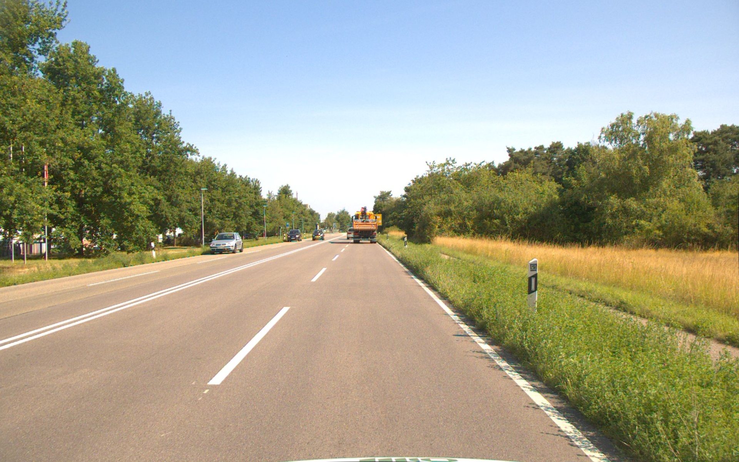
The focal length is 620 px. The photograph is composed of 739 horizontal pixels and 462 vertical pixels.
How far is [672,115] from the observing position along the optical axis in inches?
1930

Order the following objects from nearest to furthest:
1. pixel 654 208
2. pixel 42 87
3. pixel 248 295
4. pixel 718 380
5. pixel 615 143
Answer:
pixel 718 380 → pixel 248 295 → pixel 42 87 → pixel 654 208 → pixel 615 143

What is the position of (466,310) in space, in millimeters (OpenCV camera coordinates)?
(1664, 1459, 11374)

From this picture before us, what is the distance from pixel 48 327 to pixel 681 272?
12039mm

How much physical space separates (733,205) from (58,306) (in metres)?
43.7

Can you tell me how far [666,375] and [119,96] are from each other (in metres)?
45.1

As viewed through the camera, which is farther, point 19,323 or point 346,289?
point 346,289

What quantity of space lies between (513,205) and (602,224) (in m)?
8.03

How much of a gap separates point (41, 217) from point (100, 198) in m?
21.0

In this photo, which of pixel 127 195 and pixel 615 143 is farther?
pixel 615 143

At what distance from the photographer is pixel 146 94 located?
196ft

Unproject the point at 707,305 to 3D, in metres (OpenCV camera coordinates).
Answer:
(5.58, 1.26, 10.44)

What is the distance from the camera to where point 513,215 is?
5461 cm

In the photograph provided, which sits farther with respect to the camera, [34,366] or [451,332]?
[451,332]

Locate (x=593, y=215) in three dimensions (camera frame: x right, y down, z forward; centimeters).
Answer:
(1700, -84, 4849)

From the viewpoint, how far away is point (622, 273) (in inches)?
622

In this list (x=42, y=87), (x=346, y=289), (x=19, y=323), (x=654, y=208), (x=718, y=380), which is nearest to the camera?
(x=718, y=380)

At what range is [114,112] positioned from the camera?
1726 inches

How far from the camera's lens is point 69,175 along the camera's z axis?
1567 inches

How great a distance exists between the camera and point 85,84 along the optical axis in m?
43.0

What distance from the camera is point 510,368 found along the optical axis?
6980 millimetres

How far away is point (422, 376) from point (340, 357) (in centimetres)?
140

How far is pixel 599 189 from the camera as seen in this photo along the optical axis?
4923 cm
